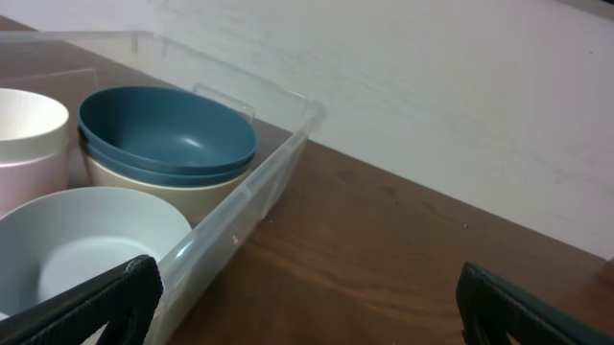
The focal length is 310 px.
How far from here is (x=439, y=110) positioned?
0.558 m

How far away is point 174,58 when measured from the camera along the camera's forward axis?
42.1 centimetres

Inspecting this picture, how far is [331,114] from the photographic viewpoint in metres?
0.607

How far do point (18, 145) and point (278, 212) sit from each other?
0.267 m

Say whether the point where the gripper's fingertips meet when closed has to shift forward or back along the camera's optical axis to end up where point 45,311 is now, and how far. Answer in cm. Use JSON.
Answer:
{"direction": "back", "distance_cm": 3.0}

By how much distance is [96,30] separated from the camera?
2.068 ft

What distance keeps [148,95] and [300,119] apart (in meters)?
0.183

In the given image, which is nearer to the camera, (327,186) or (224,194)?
(224,194)

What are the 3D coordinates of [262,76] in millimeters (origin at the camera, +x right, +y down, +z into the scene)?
(-81, -184, 600)

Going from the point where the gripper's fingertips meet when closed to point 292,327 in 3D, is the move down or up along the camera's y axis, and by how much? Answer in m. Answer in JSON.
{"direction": "down", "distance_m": 0.104}

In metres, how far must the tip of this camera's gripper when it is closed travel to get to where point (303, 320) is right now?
0.216

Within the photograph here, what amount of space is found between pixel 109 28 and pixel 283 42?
36.4 cm

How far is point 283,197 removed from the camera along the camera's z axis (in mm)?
439

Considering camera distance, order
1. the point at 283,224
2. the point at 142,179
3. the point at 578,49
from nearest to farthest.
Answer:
the point at 142,179, the point at 283,224, the point at 578,49

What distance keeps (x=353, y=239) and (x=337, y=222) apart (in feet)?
0.106

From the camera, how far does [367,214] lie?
1.551 feet

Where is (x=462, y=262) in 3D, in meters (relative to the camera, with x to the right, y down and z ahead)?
(0.228, 0.130, 0.444)

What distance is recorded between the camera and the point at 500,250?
1.662 ft

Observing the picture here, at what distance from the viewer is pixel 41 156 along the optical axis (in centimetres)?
21.8

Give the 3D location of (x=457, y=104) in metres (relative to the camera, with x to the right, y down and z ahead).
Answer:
(0.270, -0.117, 0.547)

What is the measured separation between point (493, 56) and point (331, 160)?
1.048ft

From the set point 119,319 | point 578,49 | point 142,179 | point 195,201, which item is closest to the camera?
point 119,319

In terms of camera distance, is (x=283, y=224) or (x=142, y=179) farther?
(x=283, y=224)

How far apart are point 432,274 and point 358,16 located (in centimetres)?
42.0

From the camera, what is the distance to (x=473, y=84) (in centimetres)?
52.7

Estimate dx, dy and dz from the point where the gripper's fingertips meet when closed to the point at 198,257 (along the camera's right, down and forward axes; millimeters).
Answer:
(-54, 9, 65)

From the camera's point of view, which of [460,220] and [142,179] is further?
[460,220]
